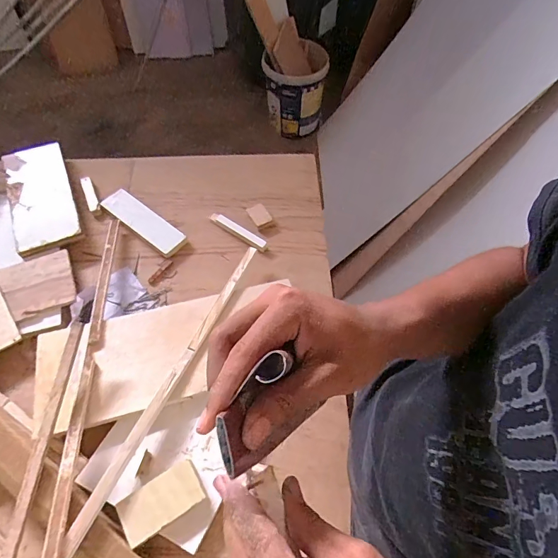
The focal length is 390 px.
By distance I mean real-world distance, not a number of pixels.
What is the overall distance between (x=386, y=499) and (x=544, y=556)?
201 millimetres

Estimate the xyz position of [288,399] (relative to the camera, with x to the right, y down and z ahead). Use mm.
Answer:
(6, 73, 240)

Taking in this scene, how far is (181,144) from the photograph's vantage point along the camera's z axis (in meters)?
2.141

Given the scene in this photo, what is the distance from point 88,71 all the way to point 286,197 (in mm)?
1588

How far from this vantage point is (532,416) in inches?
10.20

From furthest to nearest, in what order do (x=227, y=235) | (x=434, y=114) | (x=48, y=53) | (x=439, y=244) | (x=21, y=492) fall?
(x=48, y=53), (x=439, y=244), (x=434, y=114), (x=227, y=235), (x=21, y=492)

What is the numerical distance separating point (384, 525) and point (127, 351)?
468mm

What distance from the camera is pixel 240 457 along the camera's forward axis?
225mm

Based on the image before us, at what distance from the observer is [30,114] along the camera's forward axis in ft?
6.782

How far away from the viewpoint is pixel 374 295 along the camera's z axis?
1.641 m

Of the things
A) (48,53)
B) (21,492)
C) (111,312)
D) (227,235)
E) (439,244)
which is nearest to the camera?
(21,492)

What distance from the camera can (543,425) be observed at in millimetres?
245

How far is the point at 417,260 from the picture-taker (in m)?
1.550

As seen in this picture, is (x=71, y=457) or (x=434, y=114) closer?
(x=71, y=457)

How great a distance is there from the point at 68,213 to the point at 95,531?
1.847 ft

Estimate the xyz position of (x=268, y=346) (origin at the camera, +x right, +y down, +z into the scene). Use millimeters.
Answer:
(-6, 41, 240)

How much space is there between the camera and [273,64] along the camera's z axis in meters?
1.605

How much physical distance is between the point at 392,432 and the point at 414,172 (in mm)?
1300

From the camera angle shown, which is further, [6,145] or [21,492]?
[6,145]

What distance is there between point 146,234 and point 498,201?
118.4 centimetres

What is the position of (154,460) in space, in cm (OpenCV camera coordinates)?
(-18.4, 27.1, 60.5)

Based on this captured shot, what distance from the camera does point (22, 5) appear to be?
2002 mm

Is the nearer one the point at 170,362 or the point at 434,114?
the point at 170,362
